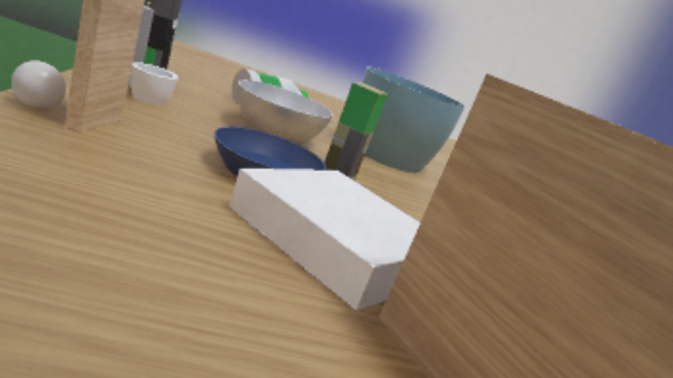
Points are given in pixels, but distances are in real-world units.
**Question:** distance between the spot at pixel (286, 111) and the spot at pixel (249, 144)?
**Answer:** 7.7 centimetres.

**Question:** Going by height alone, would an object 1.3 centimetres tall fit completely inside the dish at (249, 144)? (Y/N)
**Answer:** Y.

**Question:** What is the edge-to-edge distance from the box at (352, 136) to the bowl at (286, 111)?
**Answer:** 7.6 centimetres.

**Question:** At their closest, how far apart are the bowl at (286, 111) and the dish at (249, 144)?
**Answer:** 5.2 centimetres.

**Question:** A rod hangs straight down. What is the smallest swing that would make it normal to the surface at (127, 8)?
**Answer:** 90 degrees.

